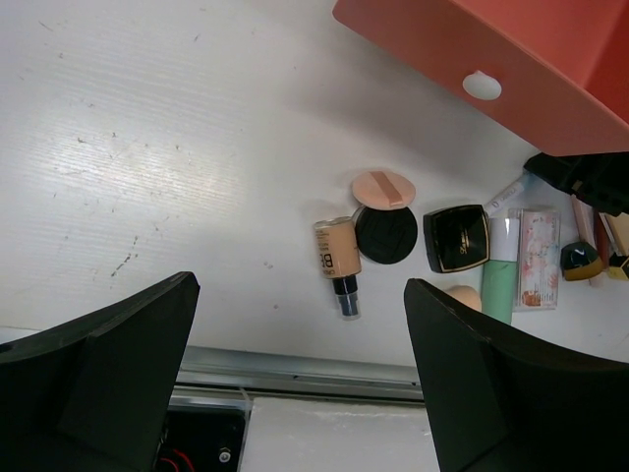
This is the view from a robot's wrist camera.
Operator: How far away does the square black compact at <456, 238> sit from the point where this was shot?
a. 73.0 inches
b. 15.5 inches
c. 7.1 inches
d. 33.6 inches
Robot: b.
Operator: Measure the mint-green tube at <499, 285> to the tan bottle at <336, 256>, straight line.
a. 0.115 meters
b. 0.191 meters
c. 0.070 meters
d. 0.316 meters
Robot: b.
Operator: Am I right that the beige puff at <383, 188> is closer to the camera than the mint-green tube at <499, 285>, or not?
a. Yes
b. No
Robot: a.
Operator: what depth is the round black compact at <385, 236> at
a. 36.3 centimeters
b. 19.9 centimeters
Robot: a.
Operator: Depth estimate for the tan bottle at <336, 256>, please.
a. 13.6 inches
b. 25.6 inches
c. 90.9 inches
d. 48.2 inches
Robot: a.
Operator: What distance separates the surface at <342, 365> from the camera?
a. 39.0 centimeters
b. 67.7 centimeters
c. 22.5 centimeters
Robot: a.
